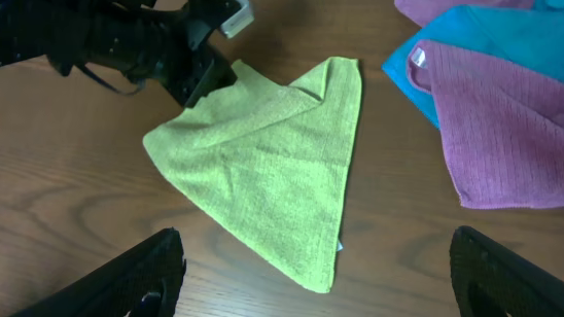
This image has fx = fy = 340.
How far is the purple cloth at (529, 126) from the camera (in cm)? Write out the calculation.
Real size ≈ 15.1 cm
Endpoints: (529, 70), (529, 207)
Size in pixels = 207 - 70 = 137 px
Depth = focal length × real size / size in pixels = 340 × 15.1 / 137 = 37.5 cm
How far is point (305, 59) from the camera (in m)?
0.47
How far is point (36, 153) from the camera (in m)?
0.50
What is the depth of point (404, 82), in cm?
42.9
